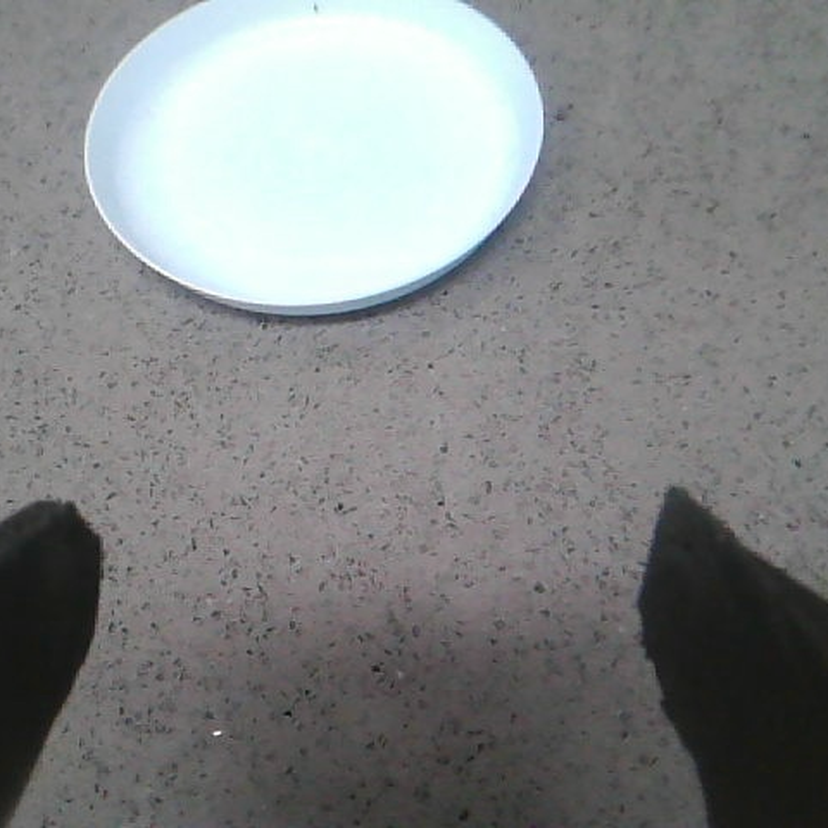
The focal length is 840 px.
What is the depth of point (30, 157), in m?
0.368
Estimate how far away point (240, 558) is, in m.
0.271
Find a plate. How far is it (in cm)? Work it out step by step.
Pixel: (295, 156)
Endpoints: (85, 156), (537, 156)
Size in pixels = 537 - 85 = 452 px
True size ~ 17.8 cm
Depth = focal length * true size / size in pixels = 840 * 17.8 / 452 = 33.1 cm
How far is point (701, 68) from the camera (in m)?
0.368
